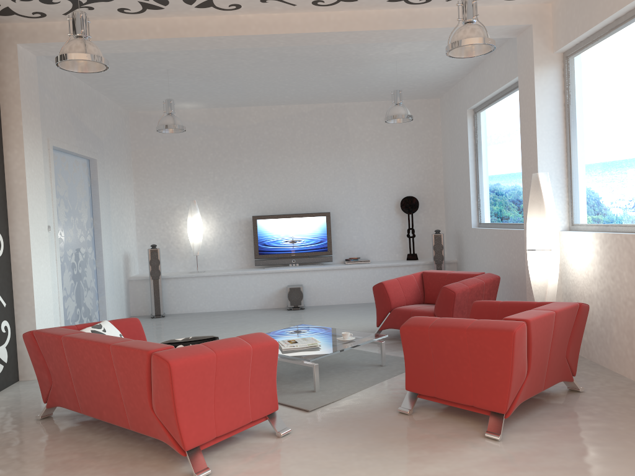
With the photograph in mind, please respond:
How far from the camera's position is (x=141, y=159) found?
31.7 ft

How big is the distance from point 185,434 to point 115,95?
21.7 ft

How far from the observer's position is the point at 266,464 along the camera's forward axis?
3277mm

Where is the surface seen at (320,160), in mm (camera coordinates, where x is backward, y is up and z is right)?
(-9785, 1385, 50)

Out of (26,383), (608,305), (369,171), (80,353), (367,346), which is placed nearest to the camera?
(80,353)

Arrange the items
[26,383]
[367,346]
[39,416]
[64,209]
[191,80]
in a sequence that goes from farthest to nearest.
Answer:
[191,80], [64,209], [367,346], [26,383], [39,416]

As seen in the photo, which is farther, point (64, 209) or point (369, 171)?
point (369, 171)

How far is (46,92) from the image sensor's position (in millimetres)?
6406

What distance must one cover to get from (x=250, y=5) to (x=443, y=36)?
205 cm

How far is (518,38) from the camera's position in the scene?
5.90 metres

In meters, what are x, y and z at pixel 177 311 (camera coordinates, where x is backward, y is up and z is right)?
(-9.17, -1.23, -2.34)

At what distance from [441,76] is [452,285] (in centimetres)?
385

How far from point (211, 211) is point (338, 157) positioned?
8.09 feet

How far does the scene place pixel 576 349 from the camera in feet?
13.5

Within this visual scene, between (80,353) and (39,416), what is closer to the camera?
(80,353)

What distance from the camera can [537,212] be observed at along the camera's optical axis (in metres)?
5.17

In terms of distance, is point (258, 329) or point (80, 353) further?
point (258, 329)

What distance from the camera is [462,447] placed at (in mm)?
3381

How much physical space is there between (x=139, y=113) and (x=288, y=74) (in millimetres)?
3325

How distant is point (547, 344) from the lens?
3754mm

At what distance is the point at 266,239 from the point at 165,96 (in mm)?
2858

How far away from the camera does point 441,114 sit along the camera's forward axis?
9.80m

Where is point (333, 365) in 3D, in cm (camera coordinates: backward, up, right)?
(-539, -125, 16)
